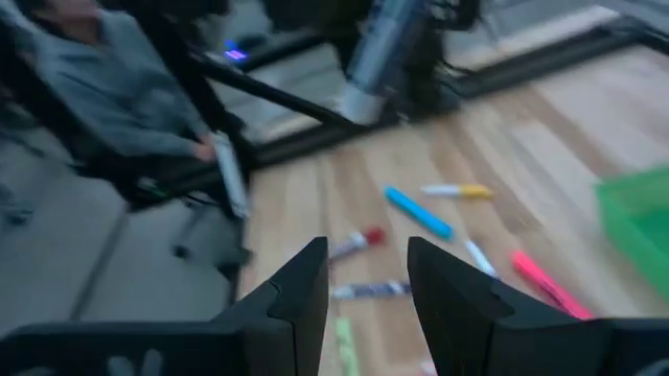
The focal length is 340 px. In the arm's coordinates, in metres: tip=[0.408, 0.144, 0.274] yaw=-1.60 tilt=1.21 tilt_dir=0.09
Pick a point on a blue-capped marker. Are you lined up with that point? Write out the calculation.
Blue-capped marker: at (433, 224)
Going straight down, the gripper lands: below the image
Gap right in the image ≈ 0.038 m
Gap up in the image ≈ 0.224 m
Image right, in the arm's axes = (cos(yaw), sin(yaw)) = (cos(-1.60), sin(-1.60)) = (-0.029, -1.000)
Image up, in the arm's axes = (-sin(yaw), cos(yaw)) = (1.000, -0.029)
Move = gap right × image right + gap up × image up = 0.038 × (-0.029, -1.000) + 0.224 × (1.000, -0.029) = (0.223, -0.044) m
New position = tip + move = (0.408, 0.144) + (0.223, -0.044) = (0.631, 0.100) m
Distance to move = √(0.223² + (-0.044)²) = 0.227 m
Lined up (within 0.02 m)? 0.227 ≥ 0.02, so no
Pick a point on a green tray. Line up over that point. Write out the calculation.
Green tray: at (632, 196)
Going straight down, the gripper lands: below the image
Gap right in the image ≈ 0.245 m
Gap up in the image ≈ 0.193 m
Image right, in the arm's axes = (cos(yaw), sin(yaw)) = (cos(-1.60), sin(-1.60)) = (-0.029, -1.000)
Image up, in the arm's axes = (-sin(yaw), cos(yaw)) = (1.000, -0.029)
Move = gap right × image right + gap up × image up = 0.245 × (-0.029, -1.000) + 0.193 × (1.000, -0.029) = (0.186, -0.251) m
New position = tip + move = (0.408, 0.144) + (0.186, -0.251) = (0.594, -0.107) m
Distance to move = √(0.186² + (-0.251)²) = 0.312 m
Lined up already (within 0.02 m)? 0.312 ≥ 0.02, so no
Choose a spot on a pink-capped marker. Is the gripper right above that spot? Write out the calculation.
Pink-capped marker: at (370, 238)
Going straight down, the gripper lands: below the image
Gap right in the image ≈ -0.046 m
Gap up in the image ≈ 0.227 m
Image right, in the arm's axes = (cos(yaw), sin(yaw)) = (cos(-1.60), sin(-1.60)) = (-0.029, -1.000)
Image up, in the arm's axes = (-sin(yaw), cos(yaw)) = (1.000, -0.029)
Move = gap right × image right + gap up × image up = -0.046 × (-0.029, -1.000) + 0.227 × (1.000, -0.029) = (0.228, 0.039) m
New position = tip + move = (0.408, 0.144) + (0.228, 0.039) = (0.636, 0.183) m
Distance to move = √(0.228² + 0.039²) = 0.231 m
Lined up (within 0.02 m)? 0.231 ≥ 0.02, so no
